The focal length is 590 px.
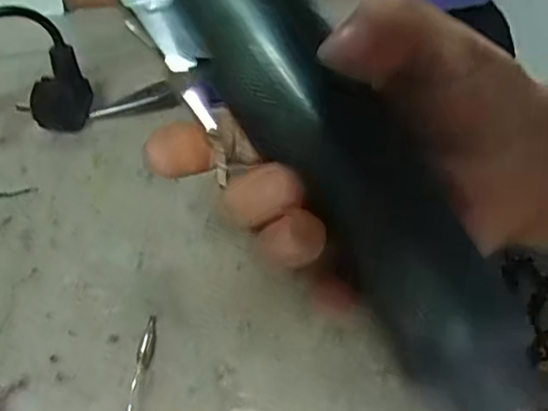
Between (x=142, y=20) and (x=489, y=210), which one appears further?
(x=489, y=210)

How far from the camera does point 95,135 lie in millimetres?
381

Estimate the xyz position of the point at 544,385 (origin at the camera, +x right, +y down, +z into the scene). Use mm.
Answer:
(477, 317, 1044)

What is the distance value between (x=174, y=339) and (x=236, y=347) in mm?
31

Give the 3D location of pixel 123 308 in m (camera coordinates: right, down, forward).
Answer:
(-0.075, 0.051, 0.295)

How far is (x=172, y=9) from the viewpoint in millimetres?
172

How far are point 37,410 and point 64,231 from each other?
0.342 feet

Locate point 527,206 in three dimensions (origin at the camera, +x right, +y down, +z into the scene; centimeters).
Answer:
(9.2, 0.0, 21.4)

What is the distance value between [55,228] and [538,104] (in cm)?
25.5

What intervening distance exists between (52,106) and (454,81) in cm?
28.4

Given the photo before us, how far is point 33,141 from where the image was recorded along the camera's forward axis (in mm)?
384

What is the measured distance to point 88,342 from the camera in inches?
11.11

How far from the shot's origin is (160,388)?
0.27 metres

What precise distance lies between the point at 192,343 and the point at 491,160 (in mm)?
159

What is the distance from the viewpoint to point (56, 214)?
1.117ft

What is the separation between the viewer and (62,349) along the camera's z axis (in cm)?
28.0

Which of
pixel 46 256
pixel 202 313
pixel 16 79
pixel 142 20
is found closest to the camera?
pixel 142 20

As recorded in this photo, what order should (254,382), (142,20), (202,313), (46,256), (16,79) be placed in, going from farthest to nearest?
(16,79) → (46,256) → (202,313) → (254,382) → (142,20)

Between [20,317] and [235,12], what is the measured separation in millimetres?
199

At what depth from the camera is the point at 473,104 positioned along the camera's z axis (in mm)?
186

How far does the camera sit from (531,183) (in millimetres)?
208

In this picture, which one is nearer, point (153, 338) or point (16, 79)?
point (153, 338)

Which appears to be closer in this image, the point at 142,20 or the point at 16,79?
the point at 142,20
